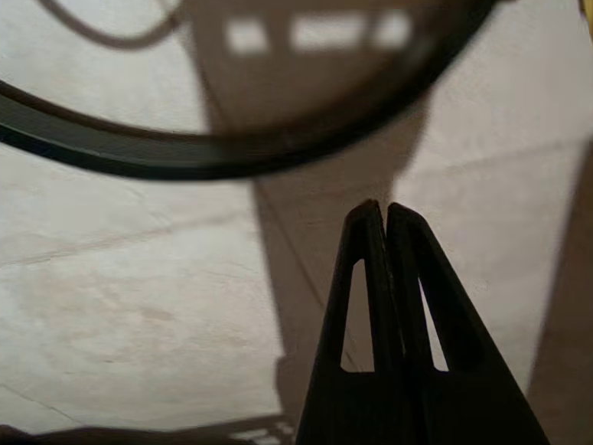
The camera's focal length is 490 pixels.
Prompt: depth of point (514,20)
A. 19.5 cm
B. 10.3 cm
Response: A

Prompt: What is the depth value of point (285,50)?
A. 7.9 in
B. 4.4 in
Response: A

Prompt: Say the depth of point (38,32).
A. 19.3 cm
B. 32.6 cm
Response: A

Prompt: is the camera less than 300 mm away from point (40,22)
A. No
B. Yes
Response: B

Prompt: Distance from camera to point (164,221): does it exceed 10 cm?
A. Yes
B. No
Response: A

